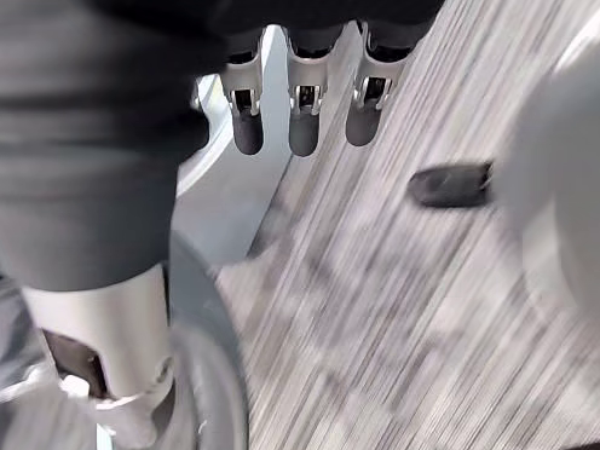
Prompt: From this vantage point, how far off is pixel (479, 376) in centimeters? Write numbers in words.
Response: Fifty-six centimetres

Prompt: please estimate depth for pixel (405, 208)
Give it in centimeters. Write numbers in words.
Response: Sixty centimetres

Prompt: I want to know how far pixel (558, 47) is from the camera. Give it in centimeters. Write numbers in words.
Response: Fifty-three centimetres

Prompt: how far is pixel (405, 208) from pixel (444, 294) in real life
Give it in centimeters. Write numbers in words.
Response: Fourteen centimetres

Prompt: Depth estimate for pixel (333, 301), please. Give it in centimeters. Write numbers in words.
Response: Sixty-four centimetres

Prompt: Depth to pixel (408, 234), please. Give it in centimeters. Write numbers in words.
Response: Sixty centimetres

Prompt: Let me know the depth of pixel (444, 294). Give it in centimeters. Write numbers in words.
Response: Fifty-eight centimetres

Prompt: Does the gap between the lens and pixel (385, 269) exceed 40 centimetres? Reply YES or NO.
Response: YES

